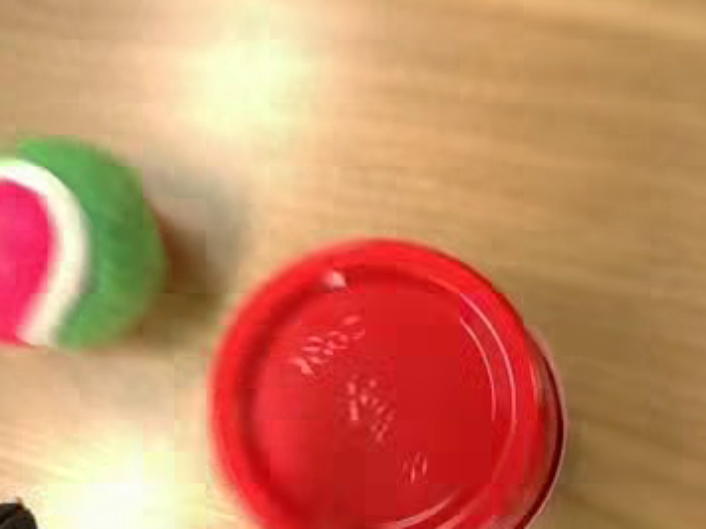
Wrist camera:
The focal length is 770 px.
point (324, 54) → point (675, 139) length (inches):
5.0
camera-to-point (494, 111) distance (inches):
10.6
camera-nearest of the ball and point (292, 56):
ball
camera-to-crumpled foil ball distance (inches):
can't see any crumpled foil ball
